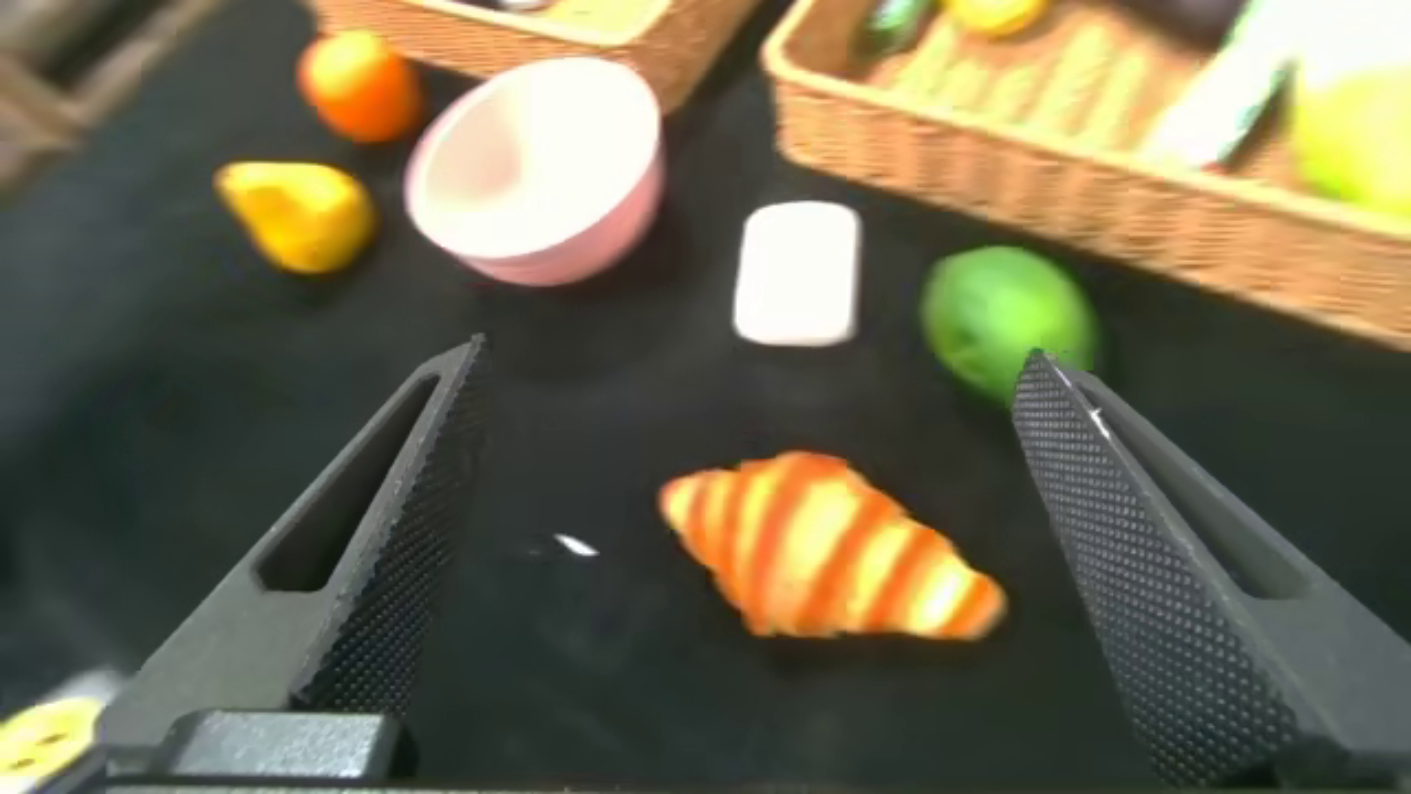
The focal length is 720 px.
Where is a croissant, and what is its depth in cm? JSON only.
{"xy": [827, 548], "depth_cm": 29.5}
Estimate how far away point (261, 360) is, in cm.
47.9
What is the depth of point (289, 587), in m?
0.081
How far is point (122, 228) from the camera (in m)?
0.581
